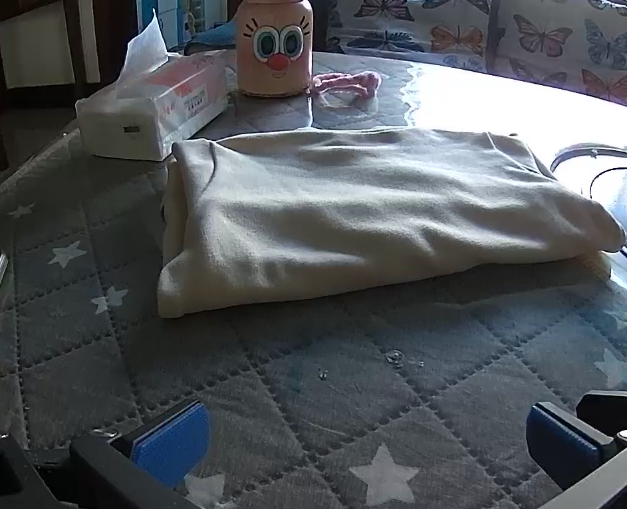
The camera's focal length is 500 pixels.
(1) 600 cm — is the surface at x=58, y=75 closer than that to the camera? Yes or no?
Solution: Yes
(2) Roughly how much farther back than the surface at x=354, y=256 is the surface at x=368, y=182? [centimetres] Digits only.
Solution: 5.5
(3) depth from camera for the surface at x=583, y=212
[centimetres] Digits only.
Solution: 27.5
